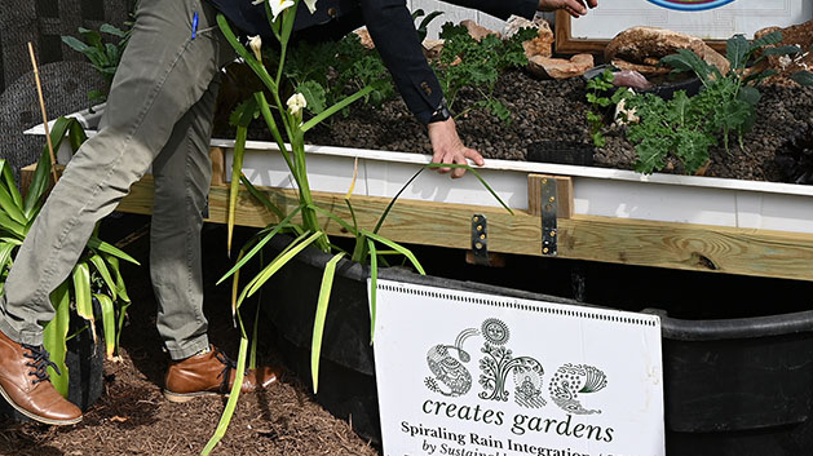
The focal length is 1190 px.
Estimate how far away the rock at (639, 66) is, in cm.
368.0
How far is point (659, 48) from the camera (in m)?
3.711
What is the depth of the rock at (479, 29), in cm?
414.5
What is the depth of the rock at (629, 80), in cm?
340.8
